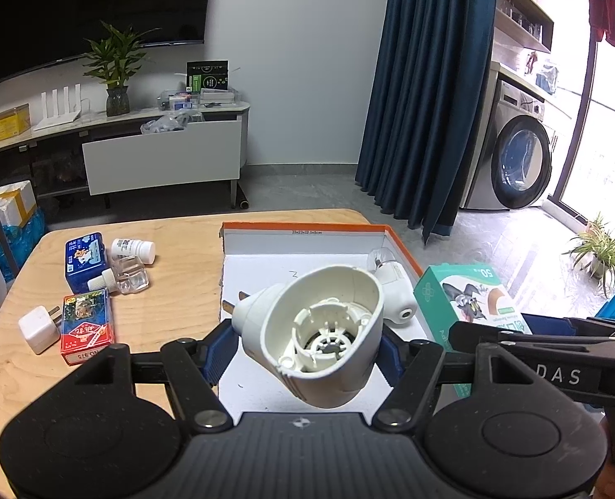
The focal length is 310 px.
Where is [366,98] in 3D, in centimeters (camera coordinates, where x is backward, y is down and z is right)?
(-159.8, -85.7, 33.2)

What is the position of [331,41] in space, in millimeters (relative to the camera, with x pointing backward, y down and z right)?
(-1338, -1068, 126)

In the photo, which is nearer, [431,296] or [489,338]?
[489,338]

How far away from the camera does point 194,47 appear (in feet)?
3.824

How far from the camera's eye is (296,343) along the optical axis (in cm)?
12.3

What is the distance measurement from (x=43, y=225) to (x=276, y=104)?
1.249 metres

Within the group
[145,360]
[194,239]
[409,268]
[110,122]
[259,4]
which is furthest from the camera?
[259,4]

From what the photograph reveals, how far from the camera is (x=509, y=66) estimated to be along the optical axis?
1889mm

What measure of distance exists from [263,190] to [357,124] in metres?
0.681

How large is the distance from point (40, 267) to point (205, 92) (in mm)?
1143

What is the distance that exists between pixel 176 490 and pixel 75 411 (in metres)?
0.035

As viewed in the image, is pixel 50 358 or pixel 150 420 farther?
pixel 50 358

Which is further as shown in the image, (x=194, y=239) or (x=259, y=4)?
(x=259, y=4)

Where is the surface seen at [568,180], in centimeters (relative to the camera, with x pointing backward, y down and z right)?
(-194.2, -61.5, 224.8)

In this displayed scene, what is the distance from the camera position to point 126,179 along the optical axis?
98.5 centimetres

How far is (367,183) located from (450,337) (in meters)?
1.552

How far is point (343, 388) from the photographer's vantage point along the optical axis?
110mm

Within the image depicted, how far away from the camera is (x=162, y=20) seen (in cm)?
97.5

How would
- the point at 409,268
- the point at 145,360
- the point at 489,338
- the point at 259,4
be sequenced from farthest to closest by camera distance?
the point at 259,4 > the point at 409,268 > the point at 489,338 > the point at 145,360

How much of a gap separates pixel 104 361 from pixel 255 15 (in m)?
1.583

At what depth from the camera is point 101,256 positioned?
32.5 cm

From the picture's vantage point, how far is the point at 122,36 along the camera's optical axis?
2.762 ft

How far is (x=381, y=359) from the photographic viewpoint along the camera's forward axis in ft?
0.397
